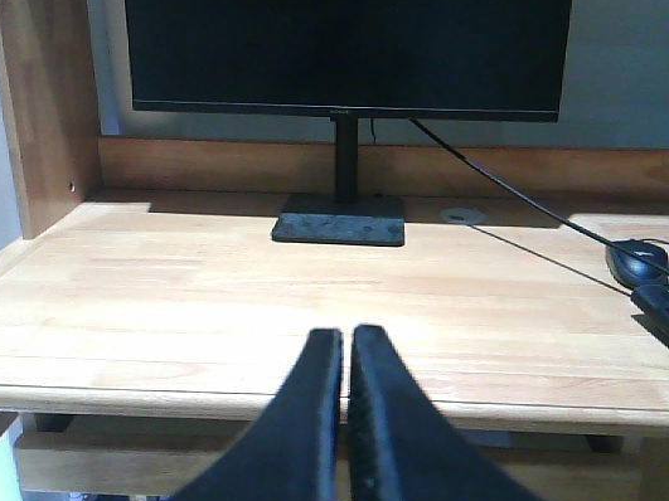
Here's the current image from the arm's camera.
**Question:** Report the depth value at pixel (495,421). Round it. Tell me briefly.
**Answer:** I'd say 0.50 metres.

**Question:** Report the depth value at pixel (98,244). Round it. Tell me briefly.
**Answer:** I'd say 0.77 metres.

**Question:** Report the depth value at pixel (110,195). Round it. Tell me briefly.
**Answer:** I'd say 0.94 metres.

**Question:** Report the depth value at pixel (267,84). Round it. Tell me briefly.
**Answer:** I'd say 0.77 metres.

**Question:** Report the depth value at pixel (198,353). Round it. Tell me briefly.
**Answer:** I'd say 0.56 metres.

